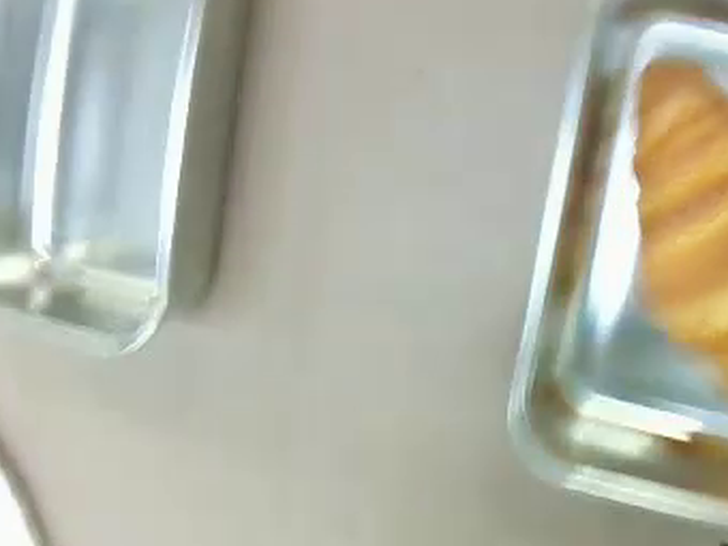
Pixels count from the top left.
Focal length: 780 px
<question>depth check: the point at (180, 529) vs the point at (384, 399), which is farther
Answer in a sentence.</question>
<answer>The point at (180, 529) is more distant.</answer>
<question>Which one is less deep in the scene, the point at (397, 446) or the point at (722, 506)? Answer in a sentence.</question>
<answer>Pretty sure it's the point at (722, 506).</answer>
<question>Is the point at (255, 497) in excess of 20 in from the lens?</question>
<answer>Nope.</answer>
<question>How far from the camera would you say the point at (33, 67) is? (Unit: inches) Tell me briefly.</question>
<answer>Approximately 13.5 in.</answer>
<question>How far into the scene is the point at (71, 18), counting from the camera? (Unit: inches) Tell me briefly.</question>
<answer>Depth: 13.6 in.</answer>
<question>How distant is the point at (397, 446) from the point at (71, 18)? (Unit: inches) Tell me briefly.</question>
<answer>roughly 10.0 in</answer>
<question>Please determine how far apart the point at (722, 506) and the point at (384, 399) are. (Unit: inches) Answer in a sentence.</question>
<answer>They're about 5.8 in apart.</answer>
